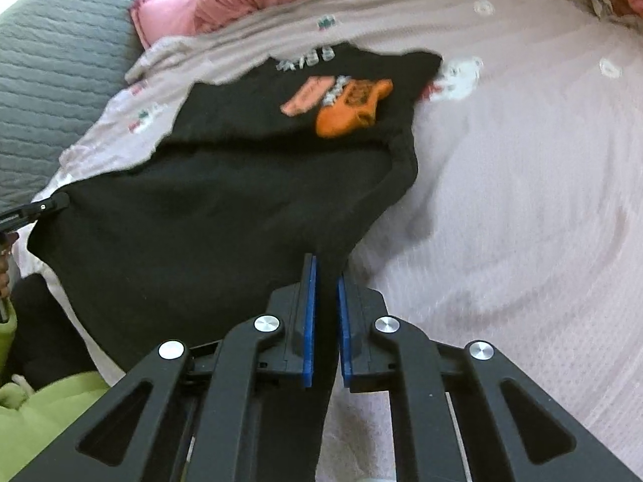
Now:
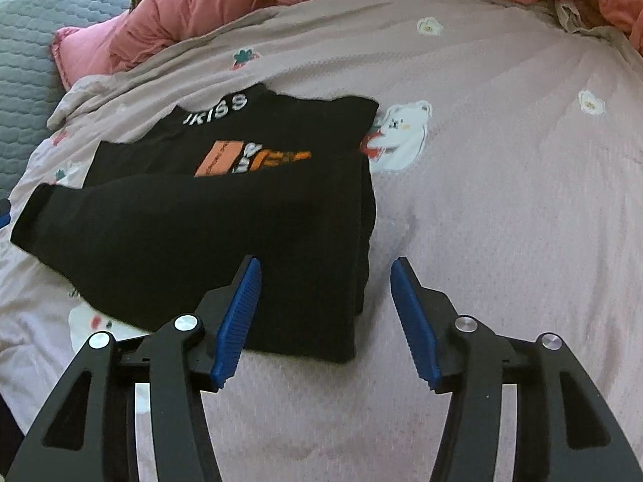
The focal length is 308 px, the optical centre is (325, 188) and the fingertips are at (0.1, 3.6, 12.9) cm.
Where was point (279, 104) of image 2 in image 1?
[362, 55]
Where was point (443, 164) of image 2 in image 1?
[489, 96]
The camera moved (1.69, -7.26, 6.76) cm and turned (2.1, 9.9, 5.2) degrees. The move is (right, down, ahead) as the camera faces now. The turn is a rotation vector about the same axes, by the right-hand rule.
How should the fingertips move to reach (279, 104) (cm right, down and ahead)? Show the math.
In image 1: (362, 55)
Lens distortion: too large to triangulate
Depth ≈ 32.1 cm
Right of the camera ≈ -5.0 cm
Down from the camera ≈ -9.0 cm
From the fingertips = (right, down, depth) − fingertips = (-5.0, -9.0, 32.1) − (0.1, 3.6, 12.9) = (-5.1, -12.6, 19.2) cm
If I closed now, would that point be between the fingertips? no
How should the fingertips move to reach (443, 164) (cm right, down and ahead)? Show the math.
In image 1: (489, 96)
Lens distortion: too large to triangulate
Depth ≈ 21.7 cm
Right of the camera ≈ 8.7 cm
Down from the camera ≈ -1.7 cm
From the fingertips = (right, down, depth) − fingertips = (8.7, -1.7, 21.7) − (0.1, 3.6, 12.9) = (8.6, -5.3, 8.8) cm
If I closed now, would that point be between the fingertips? no
